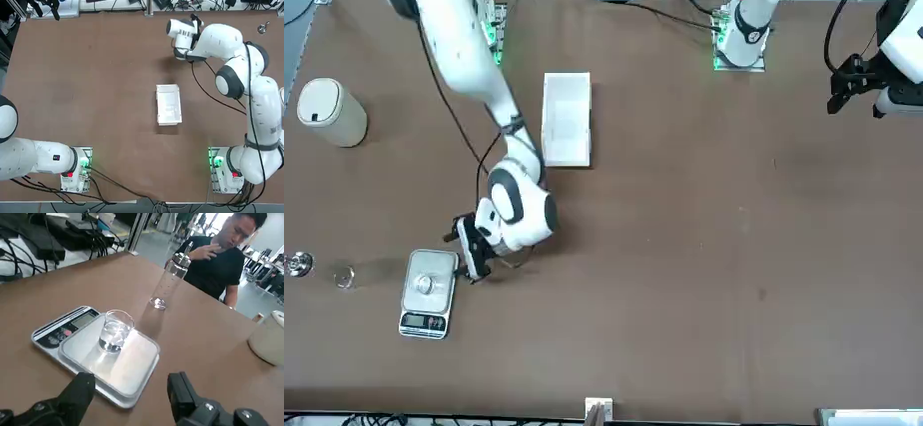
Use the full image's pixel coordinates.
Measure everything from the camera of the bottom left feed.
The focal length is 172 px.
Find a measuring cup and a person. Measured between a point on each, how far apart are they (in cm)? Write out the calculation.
Measuring cup: pixel (114, 331), depth ~ 27.6 cm
Person: pixel (219, 257), depth ~ 117.1 cm
Offset in the image plane ~ 73.0 cm
Depth offset = 117.1 - 27.6 = 89.5 cm
Straight-line distance = sqrt(offset in the image plane**2 + depth offset**2) = sqrt(73.0**2 + 89.5**2) = 115.5 cm
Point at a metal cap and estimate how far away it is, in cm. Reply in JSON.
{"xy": [181, 259], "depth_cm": 46.2}
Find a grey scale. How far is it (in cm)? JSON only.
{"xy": [100, 351], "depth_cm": 29.8}
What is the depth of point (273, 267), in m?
5.963
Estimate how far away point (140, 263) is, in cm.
79.4
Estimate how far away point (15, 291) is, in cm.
36.1
